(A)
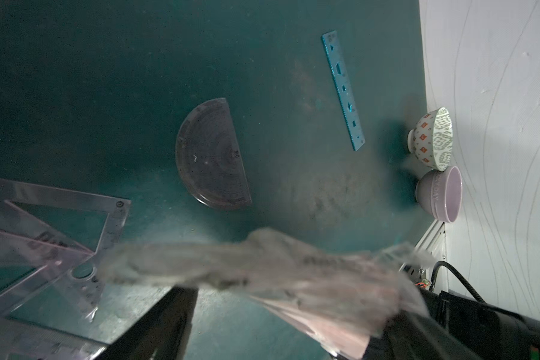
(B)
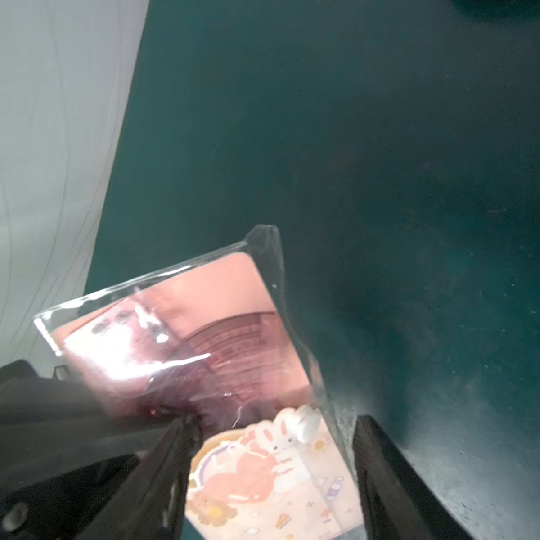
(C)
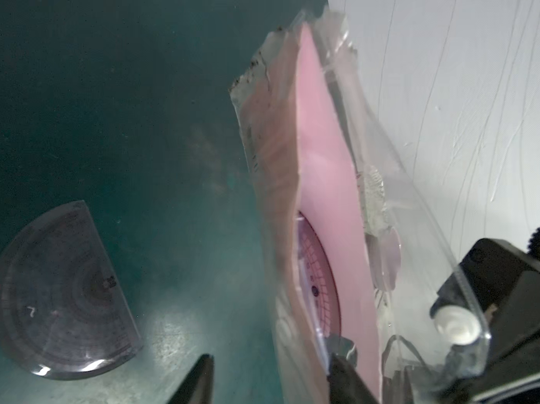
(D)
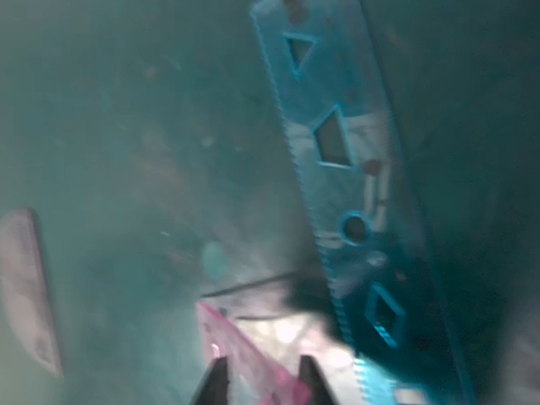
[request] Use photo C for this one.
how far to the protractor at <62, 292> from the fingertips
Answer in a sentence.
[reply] The gap is 125 millimeters.
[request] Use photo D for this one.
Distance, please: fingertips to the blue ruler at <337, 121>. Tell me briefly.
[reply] About 77 millimeters from the blue ruler at <337, 121>.
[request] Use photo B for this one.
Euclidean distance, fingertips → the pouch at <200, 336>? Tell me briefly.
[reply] Something like 43 millimeters.
